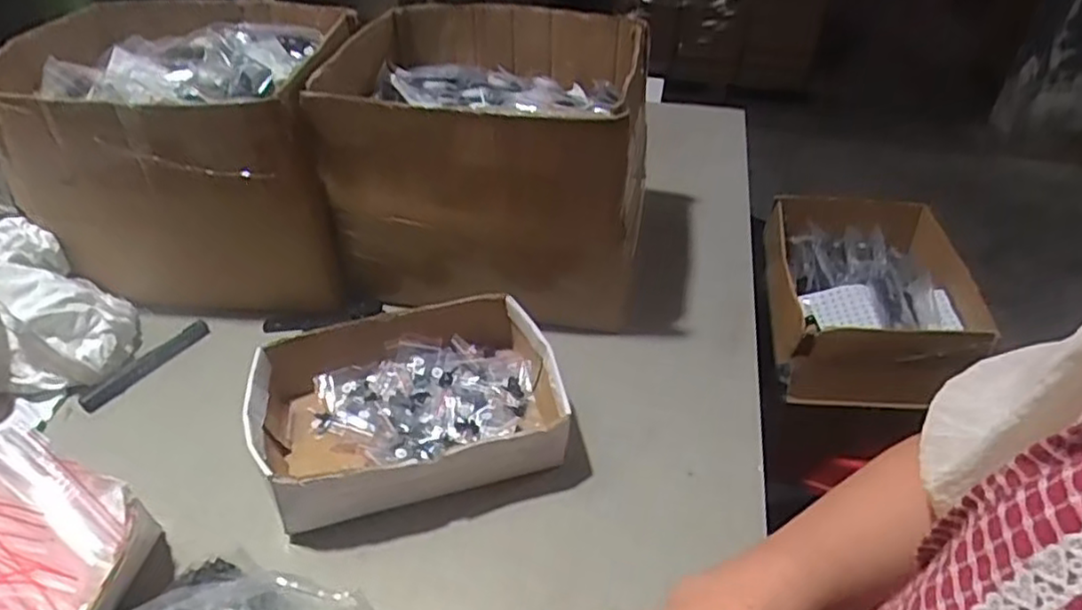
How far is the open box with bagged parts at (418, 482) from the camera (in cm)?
61.1
